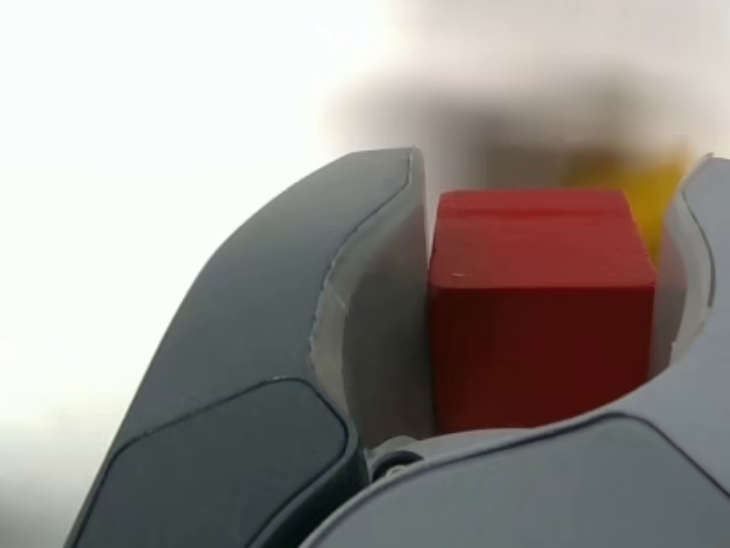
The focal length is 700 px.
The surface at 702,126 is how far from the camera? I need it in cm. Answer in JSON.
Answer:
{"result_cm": 20.0}
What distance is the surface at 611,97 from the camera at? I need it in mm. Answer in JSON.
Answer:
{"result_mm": 199}
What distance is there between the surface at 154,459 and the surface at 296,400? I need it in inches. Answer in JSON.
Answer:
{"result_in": 0.6}
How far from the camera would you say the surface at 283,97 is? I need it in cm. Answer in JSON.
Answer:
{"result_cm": 21.2}
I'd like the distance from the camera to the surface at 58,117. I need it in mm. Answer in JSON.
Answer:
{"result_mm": 225}
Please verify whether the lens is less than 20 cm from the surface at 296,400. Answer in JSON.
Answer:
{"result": true}
